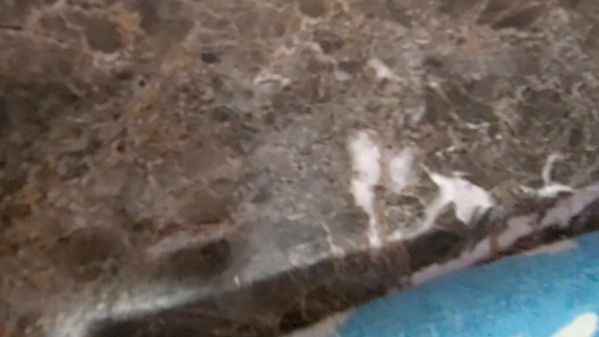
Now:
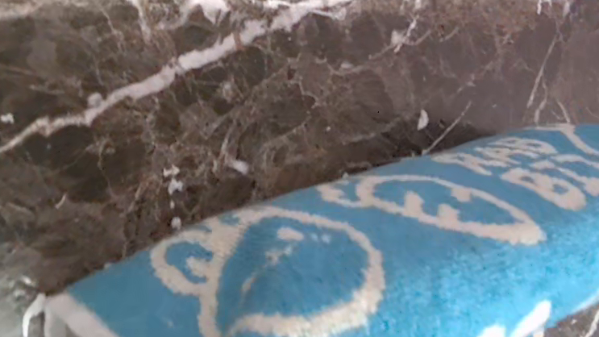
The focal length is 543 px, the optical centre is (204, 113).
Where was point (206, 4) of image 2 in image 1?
[462, 200]
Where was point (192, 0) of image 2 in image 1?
[444, 196]
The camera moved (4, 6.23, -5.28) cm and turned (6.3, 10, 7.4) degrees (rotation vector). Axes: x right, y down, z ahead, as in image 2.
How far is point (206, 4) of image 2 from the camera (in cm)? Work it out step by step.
In image 1: (462, 200)
Lens distortion: small, but non-square pixels can throw off triangulation
Estimated depth ≈ 18.7 cm
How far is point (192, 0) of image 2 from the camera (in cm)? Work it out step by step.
In image 1: (444, 196)
Lens distortion: small, but non-square pixels can throw off triangulation
Estimated depth ≈ 18.4 cm
